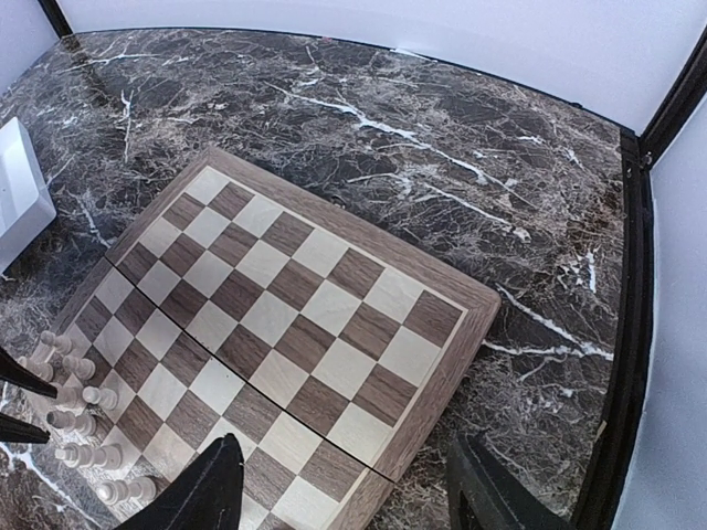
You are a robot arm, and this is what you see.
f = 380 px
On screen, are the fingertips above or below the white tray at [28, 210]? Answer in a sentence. The fingertips appear below the white tray at [28, 210] in the photo.
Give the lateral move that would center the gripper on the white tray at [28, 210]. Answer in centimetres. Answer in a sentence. Measured left/right from the fingertips, the white tray at [28, 210] sits 34.4 cm left.
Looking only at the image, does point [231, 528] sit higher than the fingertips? No.
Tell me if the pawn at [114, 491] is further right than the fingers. No
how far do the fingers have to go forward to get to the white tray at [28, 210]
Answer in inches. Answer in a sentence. The along-axis distance from the fingertips to the white tray at [28, 210] works out to 9.6 in.
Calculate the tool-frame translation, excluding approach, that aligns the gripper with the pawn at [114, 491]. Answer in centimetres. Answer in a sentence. The sideways and vertical offset from the gripper's axis to the pawn at [114, 491] is 12.9 cm left and 9.7 cm down.
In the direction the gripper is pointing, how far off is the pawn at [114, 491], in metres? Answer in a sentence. The forward distance from the fingertips along the approach axis to the pawn at [114, 491] is 0.027 m.
